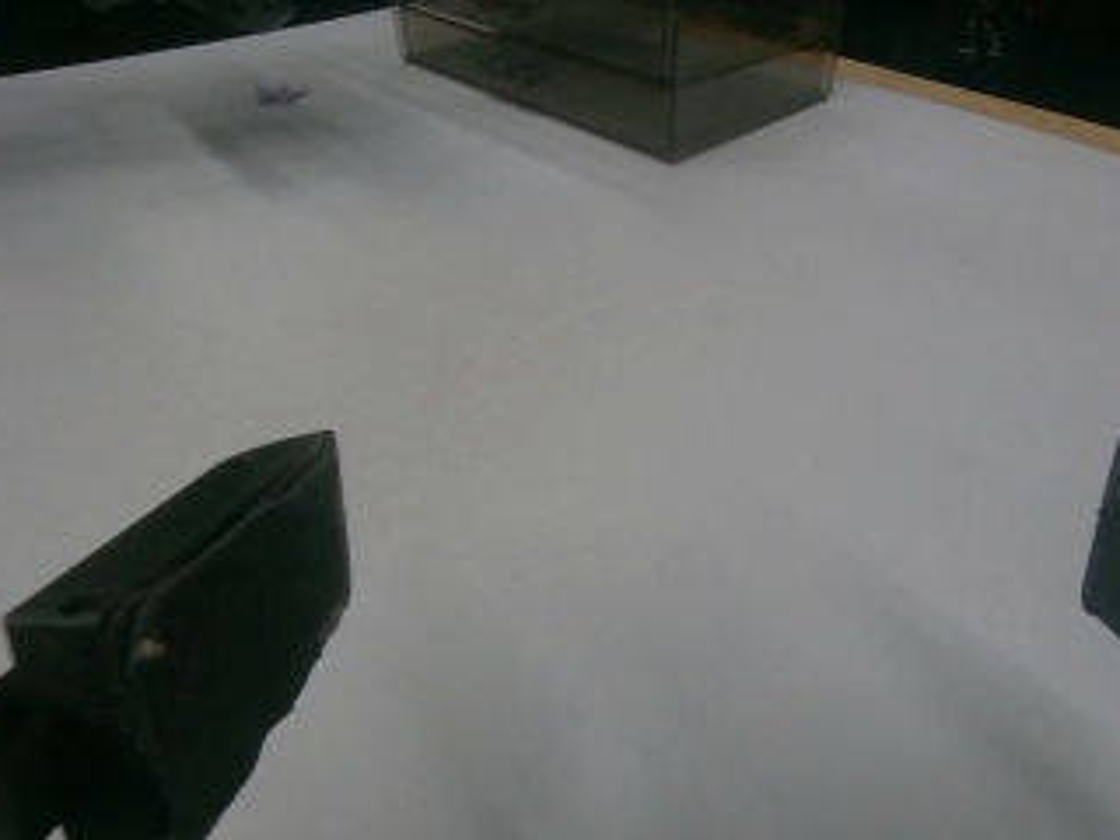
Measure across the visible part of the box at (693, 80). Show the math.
Actual size ≈ 20.6 cm
Edges: (456, 80), (831, 80)
Size in pixels = 831 − 456 = 375 px
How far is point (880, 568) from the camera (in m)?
0.179
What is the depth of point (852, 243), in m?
0.296
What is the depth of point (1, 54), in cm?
47.3
